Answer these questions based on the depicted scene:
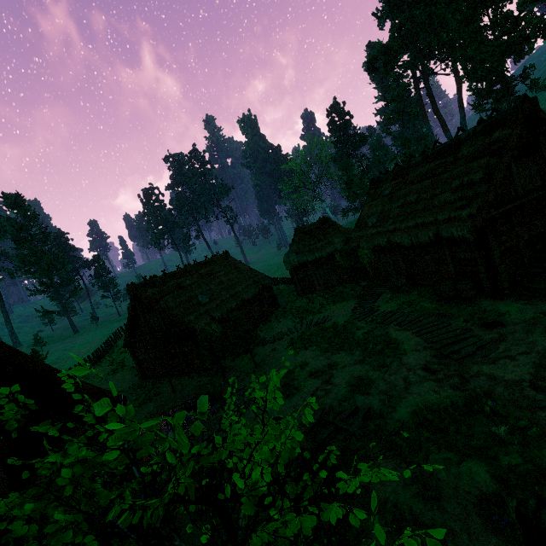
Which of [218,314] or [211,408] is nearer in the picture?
[211,408]

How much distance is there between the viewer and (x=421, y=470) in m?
6.16

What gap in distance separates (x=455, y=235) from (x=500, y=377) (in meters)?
7.52

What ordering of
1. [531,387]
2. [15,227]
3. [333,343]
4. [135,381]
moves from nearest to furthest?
[531,387] → [333,343] → [135,381] → [15,227]

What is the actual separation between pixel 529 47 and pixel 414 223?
97.5 ft

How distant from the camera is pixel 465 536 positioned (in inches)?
191

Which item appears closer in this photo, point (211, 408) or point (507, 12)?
point (211, 408)

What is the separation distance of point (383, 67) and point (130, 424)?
51540 mm

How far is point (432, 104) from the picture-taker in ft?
123

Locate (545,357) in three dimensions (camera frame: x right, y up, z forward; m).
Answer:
(7.68, -2.39, 7.69)

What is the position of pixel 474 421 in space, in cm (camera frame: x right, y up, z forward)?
(497, -365, 673)

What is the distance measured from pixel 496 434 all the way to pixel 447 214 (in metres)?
10.8

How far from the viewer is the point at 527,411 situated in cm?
650

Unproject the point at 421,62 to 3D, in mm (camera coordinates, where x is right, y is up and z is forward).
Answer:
(20228, 28574, 37094)

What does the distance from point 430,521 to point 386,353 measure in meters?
6.56

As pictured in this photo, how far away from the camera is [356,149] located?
2259 inches

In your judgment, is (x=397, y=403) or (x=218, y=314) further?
(x=218, y=314)

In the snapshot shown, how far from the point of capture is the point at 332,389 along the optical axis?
1057 centimetres

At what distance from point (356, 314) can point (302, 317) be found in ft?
19.2

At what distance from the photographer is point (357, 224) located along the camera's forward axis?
23578 millimetres

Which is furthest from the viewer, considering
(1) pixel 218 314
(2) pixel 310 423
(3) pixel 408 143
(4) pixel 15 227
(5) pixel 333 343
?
(4) pixel 15 227

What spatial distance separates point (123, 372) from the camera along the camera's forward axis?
2705 cm

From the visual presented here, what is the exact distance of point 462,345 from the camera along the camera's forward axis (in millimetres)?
9945
